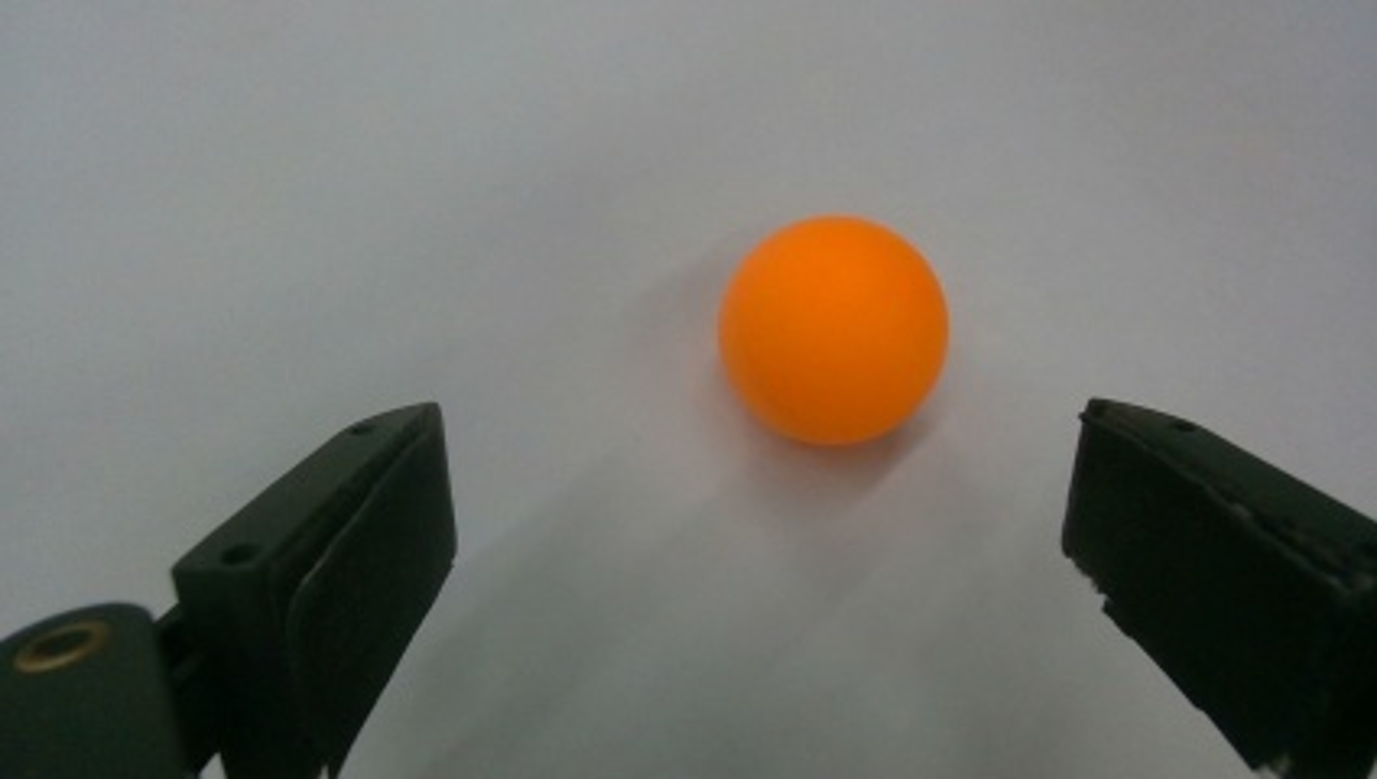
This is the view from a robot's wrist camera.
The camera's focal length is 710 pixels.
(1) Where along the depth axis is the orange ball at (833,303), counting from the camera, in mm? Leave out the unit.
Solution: 110
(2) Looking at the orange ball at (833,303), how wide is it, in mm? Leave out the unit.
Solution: 37
